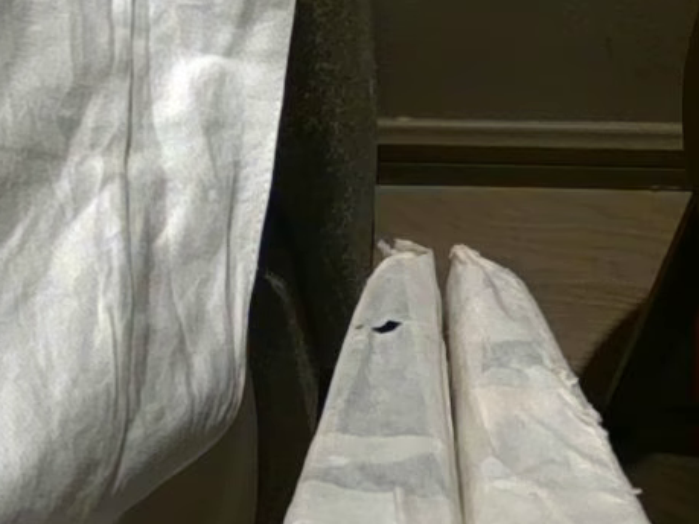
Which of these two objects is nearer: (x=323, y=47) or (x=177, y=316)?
(x=177, y=316)

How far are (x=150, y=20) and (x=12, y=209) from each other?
0.200ft

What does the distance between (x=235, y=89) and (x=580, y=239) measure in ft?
2.246

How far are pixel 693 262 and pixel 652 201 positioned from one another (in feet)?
1.283

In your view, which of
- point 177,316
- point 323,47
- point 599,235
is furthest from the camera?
point 599,235

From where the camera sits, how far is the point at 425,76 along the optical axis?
81.4 cm

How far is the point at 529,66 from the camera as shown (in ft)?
2.606

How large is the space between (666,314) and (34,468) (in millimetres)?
459

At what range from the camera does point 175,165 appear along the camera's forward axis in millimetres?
230

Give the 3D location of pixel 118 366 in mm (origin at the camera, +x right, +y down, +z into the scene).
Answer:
(-47, 21, 201)

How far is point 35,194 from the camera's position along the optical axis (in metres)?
0.202

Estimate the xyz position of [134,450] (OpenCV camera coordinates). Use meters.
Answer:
(-0.045, 0.040, 0.206)

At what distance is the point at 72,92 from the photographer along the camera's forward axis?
215 millimetres

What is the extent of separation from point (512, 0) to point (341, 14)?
270 millimetres

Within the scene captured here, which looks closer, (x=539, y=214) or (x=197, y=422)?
(x=197, y=422)

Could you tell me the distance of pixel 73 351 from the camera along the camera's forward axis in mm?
194

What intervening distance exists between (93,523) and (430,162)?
0.736 m

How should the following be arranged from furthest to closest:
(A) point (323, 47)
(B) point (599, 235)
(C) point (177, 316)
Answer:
(B) point (599, 235) > (A) point (323, 47) > (C) point (177, 316)

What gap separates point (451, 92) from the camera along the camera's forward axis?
831 mm

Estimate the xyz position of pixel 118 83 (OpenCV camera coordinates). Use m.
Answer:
(-0.052, -0.040, 0.225)

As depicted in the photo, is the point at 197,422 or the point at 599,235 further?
the point at 599,235

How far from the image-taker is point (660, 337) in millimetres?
601

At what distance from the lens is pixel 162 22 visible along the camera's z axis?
234 millimetres
